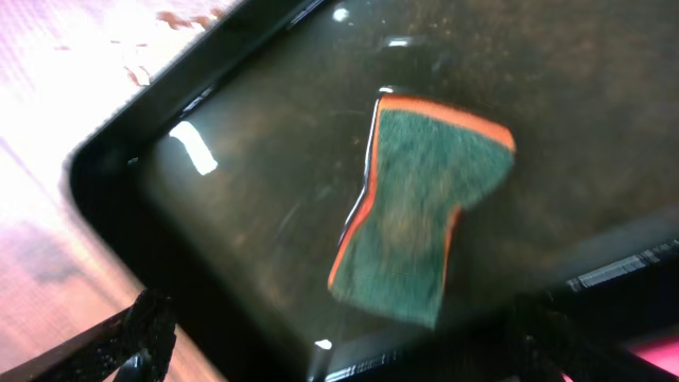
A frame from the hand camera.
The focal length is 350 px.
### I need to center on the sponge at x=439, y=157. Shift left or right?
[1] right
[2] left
[1] right

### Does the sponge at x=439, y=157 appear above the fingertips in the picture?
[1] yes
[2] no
[1] yes

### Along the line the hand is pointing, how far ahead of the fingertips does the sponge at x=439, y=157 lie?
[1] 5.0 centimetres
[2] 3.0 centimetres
[1] 5.0 centimetres

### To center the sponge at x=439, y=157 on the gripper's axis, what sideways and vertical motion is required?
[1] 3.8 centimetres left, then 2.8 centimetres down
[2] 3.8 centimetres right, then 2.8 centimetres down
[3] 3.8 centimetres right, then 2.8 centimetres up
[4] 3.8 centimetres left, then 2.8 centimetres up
[3] 3.8 centimetres right, then 2.8 centimetres up

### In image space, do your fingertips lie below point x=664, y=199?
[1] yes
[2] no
[1] yes

